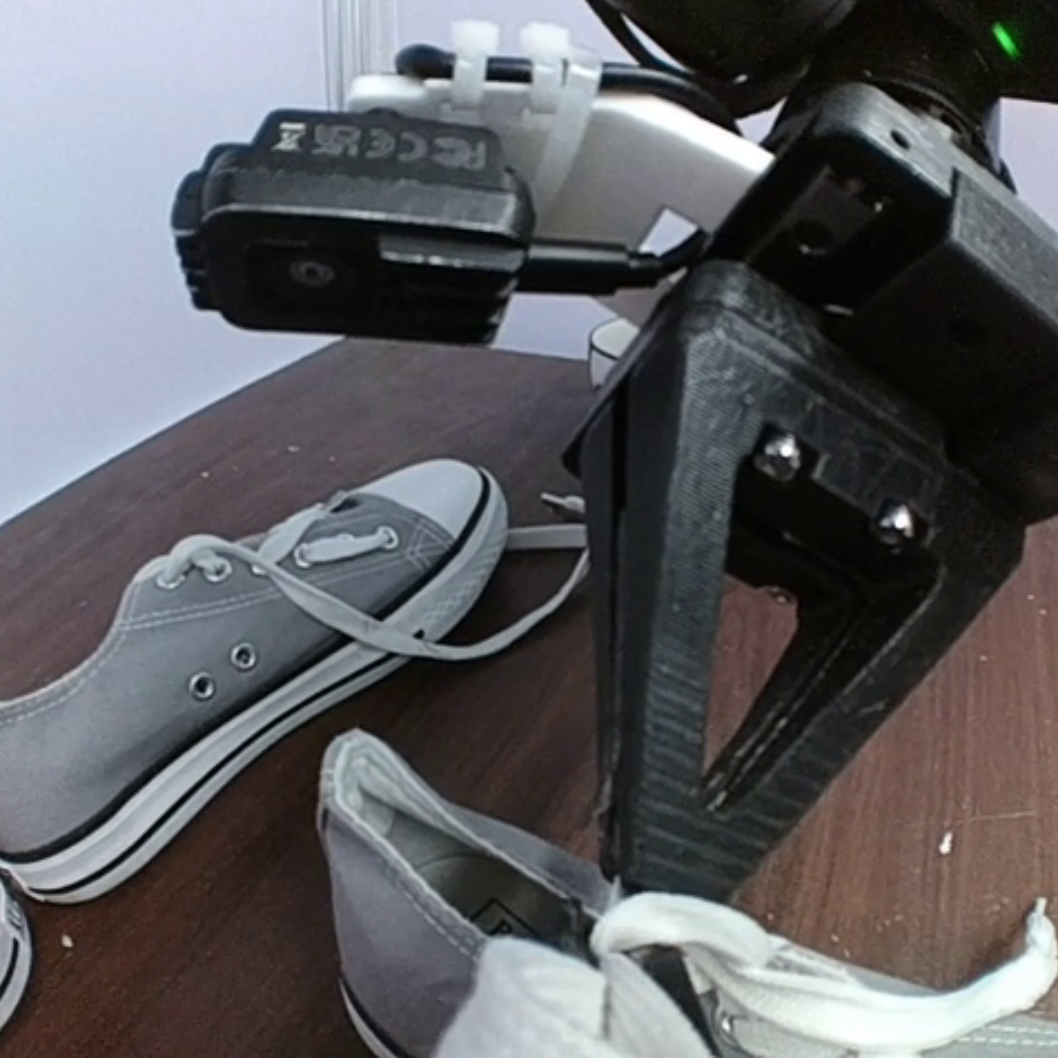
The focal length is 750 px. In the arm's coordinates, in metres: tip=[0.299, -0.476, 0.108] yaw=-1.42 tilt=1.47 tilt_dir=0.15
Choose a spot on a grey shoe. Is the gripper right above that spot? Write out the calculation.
Grey shoe: pixel (76, 778)
Spot straight below the gripper: below the picture
Error right in the picture ≈ -0.148 m
Error up in the picture ≈ 0.059 m
Picture right, in the arm's axes = (cos(yaw), sin(yaw)) = (cos(-1.42), sin(-1.42)) = (0.150, -0.989)
Picture up, in the arm's axes = (-sin(yaw), cos(yaw)) = (0.989, 0.150)
Move = error right × picture right + error up × picture up = -0.148 × (0.150, -0.989) + 0.059 × (0.989, 0.150) = (0.036, 0.155) m
Target = tip + move = (0.299, -0.476) + (0.036, 0.155) = (0.335, -0.321) m
Length of the move = √(0.036² + 0.155²) = 0.159 m
Lined up (within 0.02 m)? 0.159 ≥ 0.02, so no
